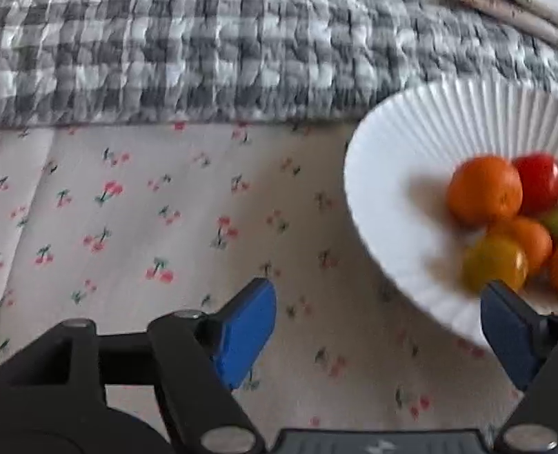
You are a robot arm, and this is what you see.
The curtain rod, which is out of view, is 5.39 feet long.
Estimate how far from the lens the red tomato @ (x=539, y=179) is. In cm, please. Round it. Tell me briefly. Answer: About 27 cm from the camera.
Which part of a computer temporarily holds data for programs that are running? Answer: RAM
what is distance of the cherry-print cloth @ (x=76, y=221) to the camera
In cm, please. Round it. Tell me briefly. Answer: 28 cm.
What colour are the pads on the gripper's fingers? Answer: The pads are blue.
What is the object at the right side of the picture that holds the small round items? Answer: A white fluted dish
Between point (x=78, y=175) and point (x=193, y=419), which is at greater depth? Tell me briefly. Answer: The more distant is point (x=78, y=175).
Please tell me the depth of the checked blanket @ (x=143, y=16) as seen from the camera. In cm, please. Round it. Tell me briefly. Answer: 32 cm.
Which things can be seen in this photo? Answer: A printed cloth, a checked fabric, a ridged dish holding small round produce, and a black gripper with blue pads are in view.
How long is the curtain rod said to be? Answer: 5.39 feet
